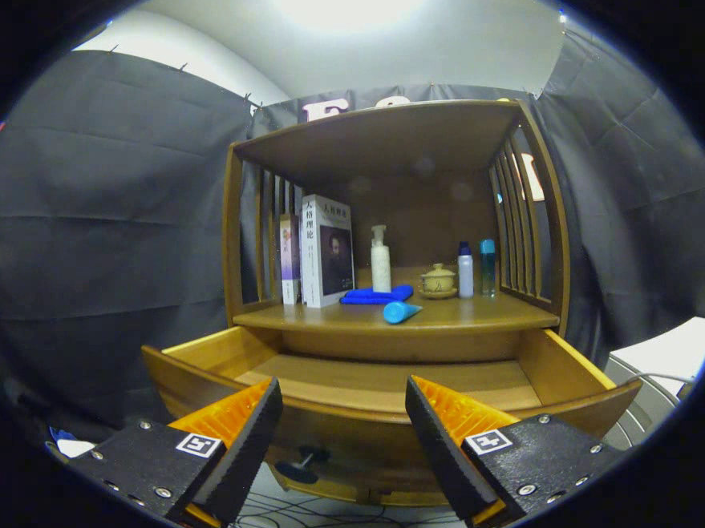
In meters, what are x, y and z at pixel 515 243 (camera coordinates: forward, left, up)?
(0.479, -0.344, 0.053)

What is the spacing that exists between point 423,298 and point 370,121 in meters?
0.443

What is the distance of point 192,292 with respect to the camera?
0.882 meters

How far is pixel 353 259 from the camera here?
2.421ft

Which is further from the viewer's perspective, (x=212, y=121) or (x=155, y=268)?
(x=212, y=121)

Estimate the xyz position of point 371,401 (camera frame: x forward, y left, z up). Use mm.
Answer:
(325, -29, -223)

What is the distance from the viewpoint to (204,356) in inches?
13.10

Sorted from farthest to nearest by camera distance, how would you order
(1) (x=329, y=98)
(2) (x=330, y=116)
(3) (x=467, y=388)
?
1. (1) (x=329, y=98)
2. (2) (x=330, y=116)
3. (3) (x=467, y=388)

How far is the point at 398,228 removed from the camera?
710mm

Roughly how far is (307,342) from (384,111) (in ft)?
1.723

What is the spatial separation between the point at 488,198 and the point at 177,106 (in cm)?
141.1

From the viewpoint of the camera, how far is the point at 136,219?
70.0cm

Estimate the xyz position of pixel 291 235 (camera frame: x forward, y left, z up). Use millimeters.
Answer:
(601, 142, 78)

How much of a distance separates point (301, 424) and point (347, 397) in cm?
20.1

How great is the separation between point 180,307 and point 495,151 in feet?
3.732

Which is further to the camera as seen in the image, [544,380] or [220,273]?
[220,273]

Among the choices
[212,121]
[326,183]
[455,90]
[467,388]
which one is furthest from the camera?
[455,90]

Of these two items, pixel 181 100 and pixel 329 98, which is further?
pixel 329 98

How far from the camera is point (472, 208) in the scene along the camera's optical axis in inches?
25.47

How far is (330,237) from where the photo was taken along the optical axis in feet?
1.939

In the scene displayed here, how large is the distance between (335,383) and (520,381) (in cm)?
30.6

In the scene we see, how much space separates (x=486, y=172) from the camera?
62.6 centimetres

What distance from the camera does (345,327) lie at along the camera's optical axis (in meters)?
0.369
